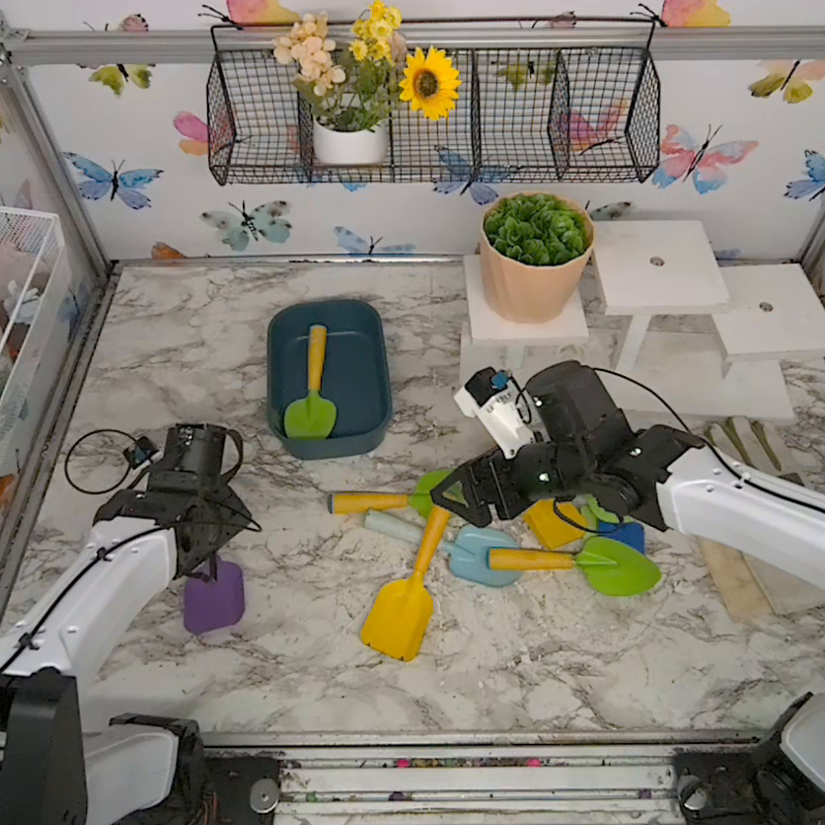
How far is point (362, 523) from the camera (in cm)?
92.1
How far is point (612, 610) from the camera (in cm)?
87.8
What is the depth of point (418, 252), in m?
1.28
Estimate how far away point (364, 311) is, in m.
1.09
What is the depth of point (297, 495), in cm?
97.5
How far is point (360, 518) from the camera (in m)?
0.93
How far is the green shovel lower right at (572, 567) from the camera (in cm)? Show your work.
Physical size ≈ 20.8 cm
Endpoints: (489, 567), (656, 567)
Size in the image = 656 - 489 = 167 px
Focal length ≈ 740 px
Depth = focal length × physical size / size in the image = 740 × 20.8 / 167 = 92.2 cm
